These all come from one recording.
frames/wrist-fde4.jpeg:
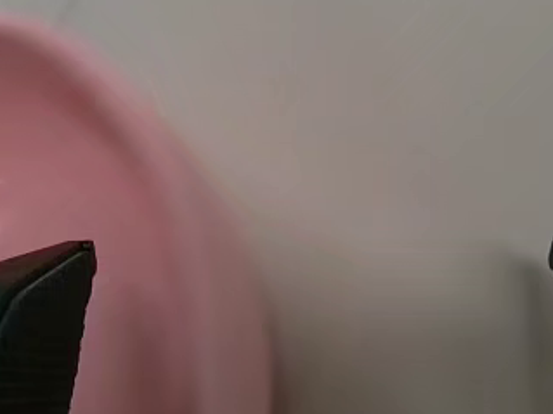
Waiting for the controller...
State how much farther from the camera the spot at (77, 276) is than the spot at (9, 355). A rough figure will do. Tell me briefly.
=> 2 cm behind.
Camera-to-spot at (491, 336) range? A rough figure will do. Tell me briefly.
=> Approximately 12 cm.
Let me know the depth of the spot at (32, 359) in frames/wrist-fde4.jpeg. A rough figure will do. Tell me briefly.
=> About 8 cm from the camera.
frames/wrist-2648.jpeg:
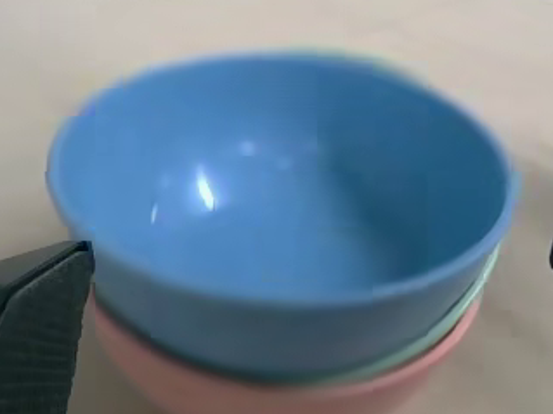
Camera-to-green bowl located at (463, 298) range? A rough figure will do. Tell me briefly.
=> It's about 19 cm away.
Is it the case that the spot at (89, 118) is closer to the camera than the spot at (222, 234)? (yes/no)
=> Yes.
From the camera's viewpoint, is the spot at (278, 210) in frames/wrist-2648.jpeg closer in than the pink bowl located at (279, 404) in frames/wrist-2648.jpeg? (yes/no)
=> No.
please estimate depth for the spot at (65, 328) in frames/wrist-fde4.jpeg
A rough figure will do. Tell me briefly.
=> It's 9 cm away.
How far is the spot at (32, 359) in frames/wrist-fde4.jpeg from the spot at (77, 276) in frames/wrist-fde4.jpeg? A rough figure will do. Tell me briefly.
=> About 2 cm apart.
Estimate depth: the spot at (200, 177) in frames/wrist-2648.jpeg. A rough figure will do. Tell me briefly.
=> About 27 cm.
